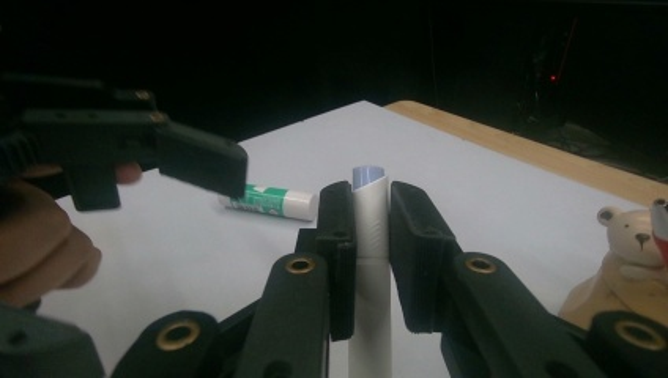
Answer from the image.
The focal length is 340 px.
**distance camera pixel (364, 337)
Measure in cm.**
8.3 centimetres

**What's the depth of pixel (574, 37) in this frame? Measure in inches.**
65.2 inches

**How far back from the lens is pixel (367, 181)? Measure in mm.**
91 millimetres

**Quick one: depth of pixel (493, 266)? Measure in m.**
0.066 metres

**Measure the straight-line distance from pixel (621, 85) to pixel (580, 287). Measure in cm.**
174.2 centimetres

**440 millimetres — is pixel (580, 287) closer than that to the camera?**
yes

